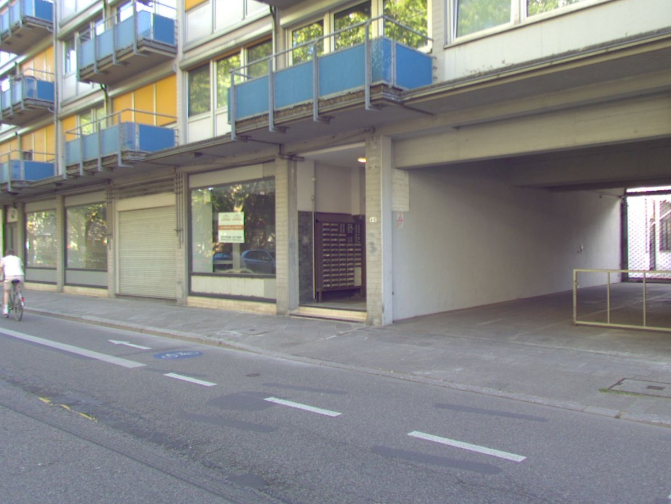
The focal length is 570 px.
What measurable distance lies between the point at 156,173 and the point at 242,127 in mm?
5716

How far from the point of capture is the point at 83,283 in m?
19.2

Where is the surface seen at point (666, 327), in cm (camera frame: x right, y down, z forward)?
(511, 113, 872)

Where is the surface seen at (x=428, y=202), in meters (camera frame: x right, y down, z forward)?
(1.88, -0.96, 11.47)

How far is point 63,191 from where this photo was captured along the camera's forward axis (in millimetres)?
20100

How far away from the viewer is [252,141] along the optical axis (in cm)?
1159

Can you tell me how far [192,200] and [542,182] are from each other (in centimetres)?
875

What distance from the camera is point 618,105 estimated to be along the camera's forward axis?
7.98m

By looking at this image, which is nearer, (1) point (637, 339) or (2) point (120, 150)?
(1) point (637, 339)

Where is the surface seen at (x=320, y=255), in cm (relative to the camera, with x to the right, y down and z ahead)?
(-32, 7, 1267)

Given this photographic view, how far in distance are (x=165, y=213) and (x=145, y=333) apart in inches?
200

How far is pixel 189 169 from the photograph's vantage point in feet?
48.0

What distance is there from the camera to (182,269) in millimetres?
14891

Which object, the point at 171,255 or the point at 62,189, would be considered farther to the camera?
the point at 62,189

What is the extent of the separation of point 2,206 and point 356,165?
18.5m

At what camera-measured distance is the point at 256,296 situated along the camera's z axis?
42.5 feet

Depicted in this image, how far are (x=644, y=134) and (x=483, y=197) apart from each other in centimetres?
543

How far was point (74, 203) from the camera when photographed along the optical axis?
64.7 ft

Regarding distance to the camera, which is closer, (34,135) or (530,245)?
(530,245)

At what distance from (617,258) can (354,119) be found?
1397 centimetres

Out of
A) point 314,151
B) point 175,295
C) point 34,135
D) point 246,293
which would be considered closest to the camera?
point 314,151

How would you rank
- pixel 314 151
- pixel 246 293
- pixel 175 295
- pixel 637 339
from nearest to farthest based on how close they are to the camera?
pixel 637 339 < pixel 314 151 < pixel 246 293 < pixel 175 295

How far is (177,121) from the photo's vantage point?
14882 mm
